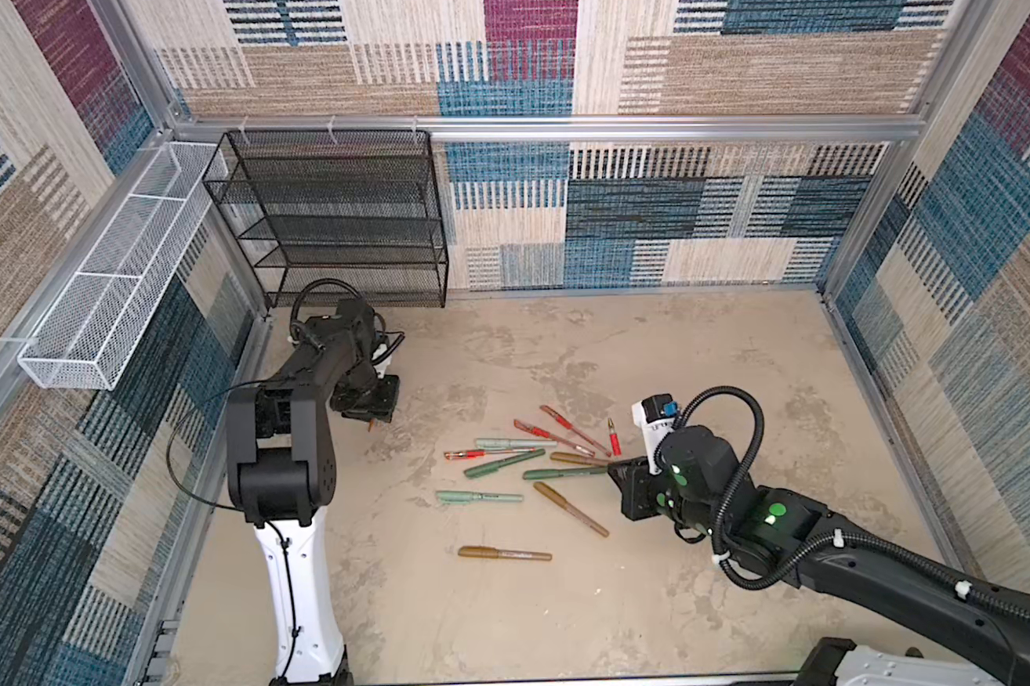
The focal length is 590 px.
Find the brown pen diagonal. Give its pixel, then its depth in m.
(564, 503), 0.928 m
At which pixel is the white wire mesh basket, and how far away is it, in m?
(88, 332), 0.720 m
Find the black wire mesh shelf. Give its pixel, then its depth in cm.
(322, 217), 111.1 cm
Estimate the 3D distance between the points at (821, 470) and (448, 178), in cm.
80.3
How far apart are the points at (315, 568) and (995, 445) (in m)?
0.92
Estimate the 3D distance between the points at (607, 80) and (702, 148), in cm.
21.9
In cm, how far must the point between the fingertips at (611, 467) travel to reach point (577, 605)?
21.0
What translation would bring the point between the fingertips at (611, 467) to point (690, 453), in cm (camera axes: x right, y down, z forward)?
4.9, -5.5, -20.8
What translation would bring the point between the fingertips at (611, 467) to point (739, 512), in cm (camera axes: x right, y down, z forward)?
10.2, 0.8, -20.0
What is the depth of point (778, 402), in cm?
105.8
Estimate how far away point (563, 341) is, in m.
1.16
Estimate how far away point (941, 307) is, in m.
0.94
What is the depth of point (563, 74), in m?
0.91
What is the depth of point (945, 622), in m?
0.47
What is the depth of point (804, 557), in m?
0.54
